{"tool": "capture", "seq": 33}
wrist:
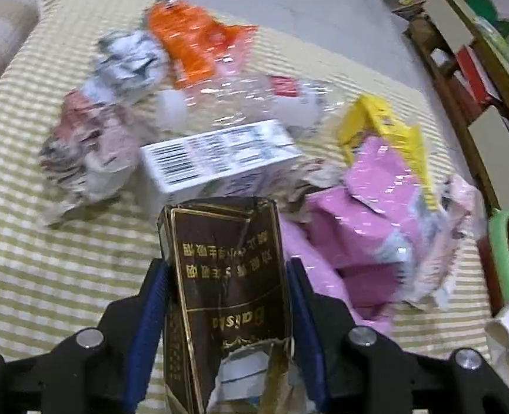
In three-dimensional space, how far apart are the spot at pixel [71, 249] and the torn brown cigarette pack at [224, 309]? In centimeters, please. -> 14.8
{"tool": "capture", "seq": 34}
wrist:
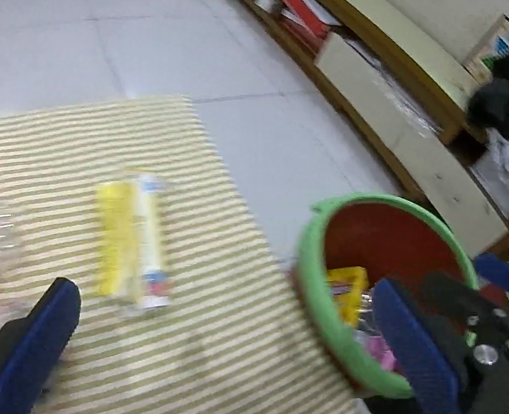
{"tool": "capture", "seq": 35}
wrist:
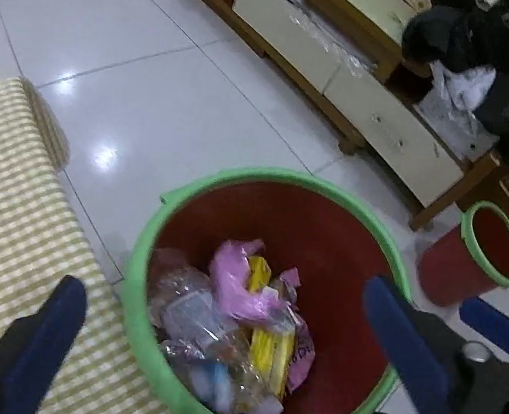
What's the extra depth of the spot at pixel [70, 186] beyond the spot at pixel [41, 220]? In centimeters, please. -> 49.4
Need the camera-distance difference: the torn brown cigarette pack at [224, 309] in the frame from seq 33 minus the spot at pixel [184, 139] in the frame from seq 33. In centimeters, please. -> -11.5
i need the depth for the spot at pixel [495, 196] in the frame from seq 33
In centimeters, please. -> 120.7
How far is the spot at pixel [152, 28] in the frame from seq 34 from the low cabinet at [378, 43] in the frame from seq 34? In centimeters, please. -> 89.9
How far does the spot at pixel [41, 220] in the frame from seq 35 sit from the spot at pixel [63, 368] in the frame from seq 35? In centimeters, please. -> 11.9
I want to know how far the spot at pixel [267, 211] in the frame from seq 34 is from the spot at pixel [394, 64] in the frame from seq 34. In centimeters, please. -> 67.0
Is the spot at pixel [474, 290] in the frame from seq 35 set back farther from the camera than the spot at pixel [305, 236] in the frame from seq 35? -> yep
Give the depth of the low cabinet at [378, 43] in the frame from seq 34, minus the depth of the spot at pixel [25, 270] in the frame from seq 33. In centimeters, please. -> 92.5
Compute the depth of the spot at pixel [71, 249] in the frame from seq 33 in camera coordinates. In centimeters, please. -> 21.6
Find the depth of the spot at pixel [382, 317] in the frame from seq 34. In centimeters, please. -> 10.4
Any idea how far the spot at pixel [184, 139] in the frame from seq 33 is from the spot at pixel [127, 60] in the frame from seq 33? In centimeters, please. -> 8.9
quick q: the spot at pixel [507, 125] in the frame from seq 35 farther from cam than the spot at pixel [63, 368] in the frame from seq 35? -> yep
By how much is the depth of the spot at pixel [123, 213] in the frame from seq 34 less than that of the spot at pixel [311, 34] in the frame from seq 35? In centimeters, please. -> 73.2
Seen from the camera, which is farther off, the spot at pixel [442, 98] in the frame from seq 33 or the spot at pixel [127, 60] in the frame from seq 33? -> spot at pixel [442, 98] in the frame from seq 33
